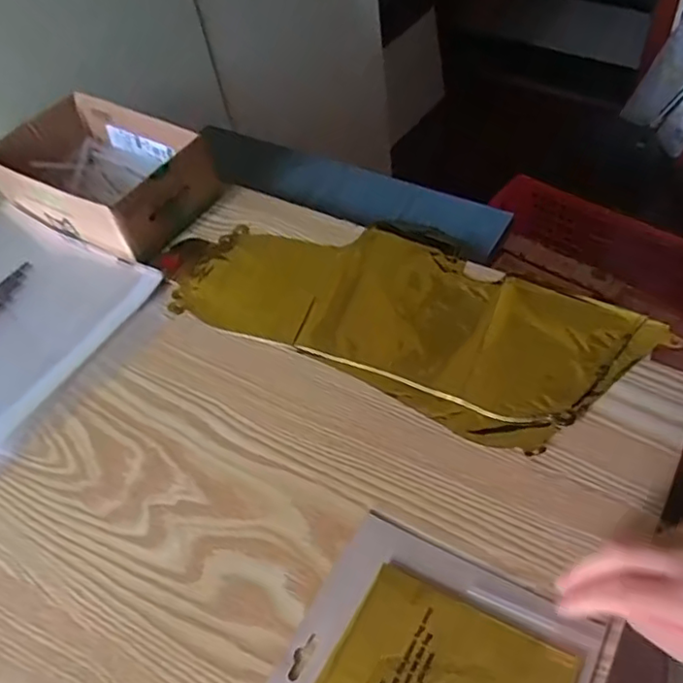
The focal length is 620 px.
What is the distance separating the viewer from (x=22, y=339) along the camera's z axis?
57.0 centimetres

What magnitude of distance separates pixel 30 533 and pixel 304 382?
0.218 metres

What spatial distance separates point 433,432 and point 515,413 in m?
0.064

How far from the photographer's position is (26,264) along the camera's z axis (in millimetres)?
622

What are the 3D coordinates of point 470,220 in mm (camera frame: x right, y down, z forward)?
(143, -128, 665)

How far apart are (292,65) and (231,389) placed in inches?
53.21

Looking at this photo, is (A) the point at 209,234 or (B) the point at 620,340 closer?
(B) the point at 620,340

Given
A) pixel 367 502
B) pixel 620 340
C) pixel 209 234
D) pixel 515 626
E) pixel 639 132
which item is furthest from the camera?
pixel 639 132

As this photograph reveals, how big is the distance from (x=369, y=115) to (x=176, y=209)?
1.274 metres

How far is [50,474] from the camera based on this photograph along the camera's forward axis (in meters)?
0.480

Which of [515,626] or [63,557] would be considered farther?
[63,557]

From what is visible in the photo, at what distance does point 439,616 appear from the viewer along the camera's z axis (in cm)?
36.5

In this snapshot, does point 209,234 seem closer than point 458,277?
No

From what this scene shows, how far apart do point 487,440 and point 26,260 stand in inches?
18.41

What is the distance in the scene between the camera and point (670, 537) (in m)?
0.324

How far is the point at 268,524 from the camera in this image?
0.428 meters

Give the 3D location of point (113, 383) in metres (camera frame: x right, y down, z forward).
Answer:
(-0.183, 0.037, 0.528)

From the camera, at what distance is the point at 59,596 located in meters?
0.417

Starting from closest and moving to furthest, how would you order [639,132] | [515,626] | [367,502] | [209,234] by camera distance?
[515,626] → [367,502] → [209,234] → [639,132]

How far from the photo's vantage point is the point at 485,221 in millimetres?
653

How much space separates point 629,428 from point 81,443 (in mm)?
414

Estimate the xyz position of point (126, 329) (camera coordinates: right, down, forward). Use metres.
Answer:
(-0.186, -0.008, 0.569)

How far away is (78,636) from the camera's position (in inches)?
15.66
